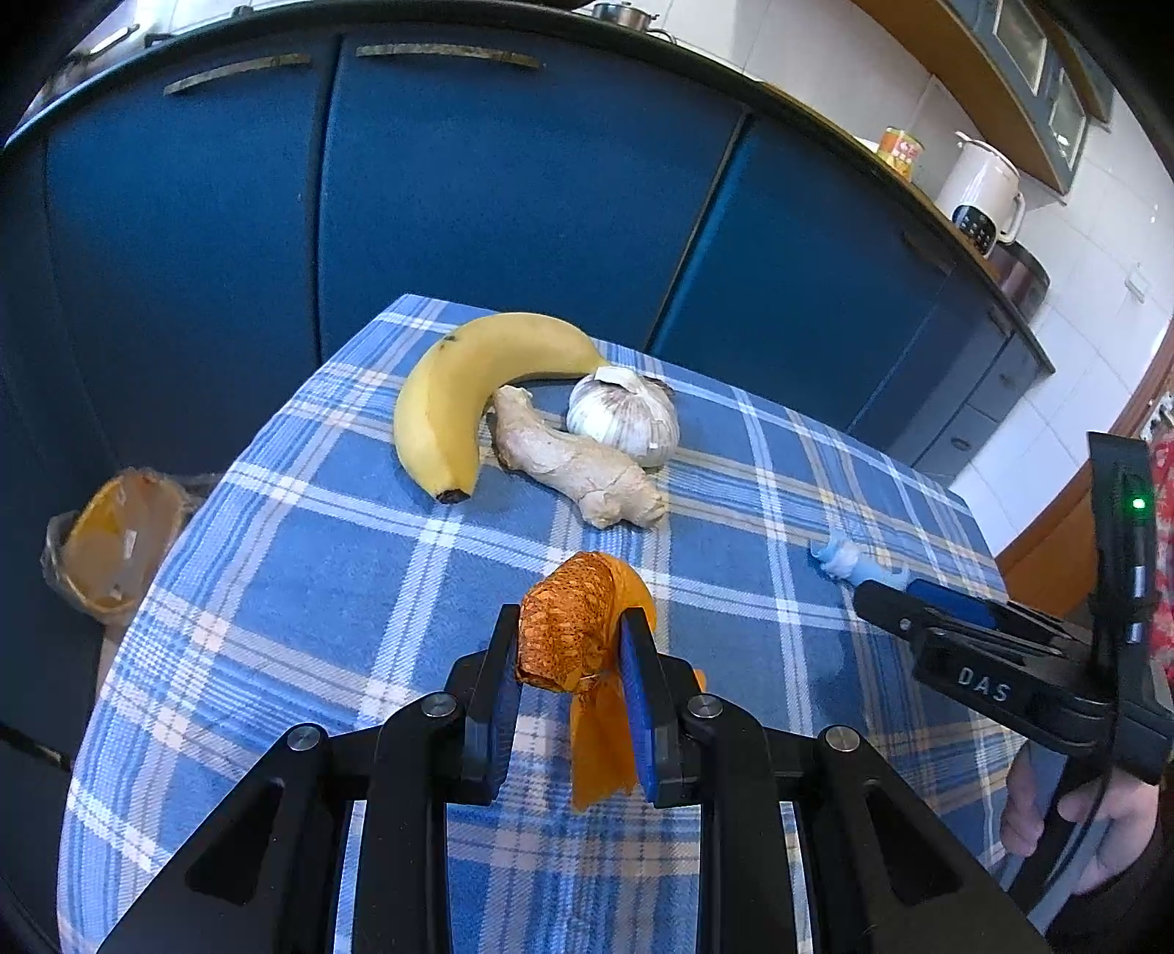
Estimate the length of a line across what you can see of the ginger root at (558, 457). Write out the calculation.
Physical size ≈ 8.9 cm
Opposite edges: (489, 411), (657, 523)
Size in the image = sqrt((657 - 489)^2 + (523 - 411)^2) = 202 px
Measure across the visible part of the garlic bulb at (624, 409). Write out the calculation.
Physical size ≈ 5.4 cm
Opposite edges: (575, 386), (680, 437)
Size in the image = sqrt((680 - 575)^2 + (437 - 386)^2) = 117 px
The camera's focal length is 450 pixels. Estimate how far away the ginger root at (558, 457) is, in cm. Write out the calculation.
Depth = focal length * physical size / size in the image = 450 * 8.9 / 202 = 19.8 cm
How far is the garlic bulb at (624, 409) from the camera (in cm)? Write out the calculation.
Depth = focal length * physical size / size in the image = 450 * 5.4 / 117 = 20.8 cm
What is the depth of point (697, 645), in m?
0.163
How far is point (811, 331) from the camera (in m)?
0.537
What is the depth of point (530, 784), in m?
0.116
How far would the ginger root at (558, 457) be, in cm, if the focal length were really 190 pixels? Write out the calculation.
Depth = focal length * physical size / size in the image = 190 * 8.9 / 202 = 8.4 cm
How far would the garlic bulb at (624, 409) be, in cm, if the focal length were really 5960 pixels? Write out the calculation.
Depth = focal length * physical size / size in the image = 5960 * 5.4 / 117 = 275.1 cm
